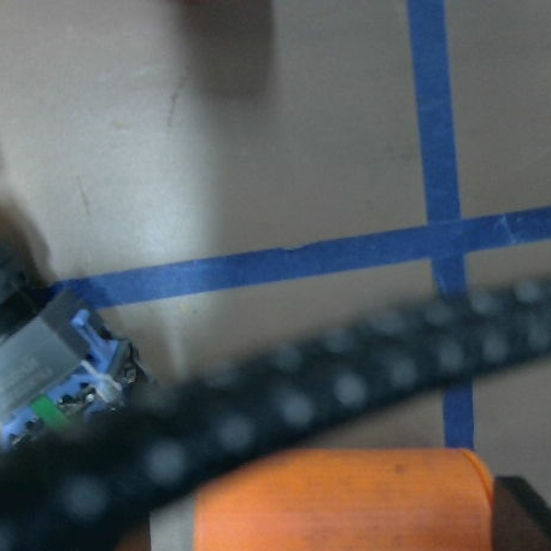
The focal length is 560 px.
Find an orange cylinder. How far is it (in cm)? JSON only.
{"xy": [300, 513], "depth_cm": 14.0}
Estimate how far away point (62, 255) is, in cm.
15.9
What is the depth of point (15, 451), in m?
0.14
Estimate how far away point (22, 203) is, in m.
0.15
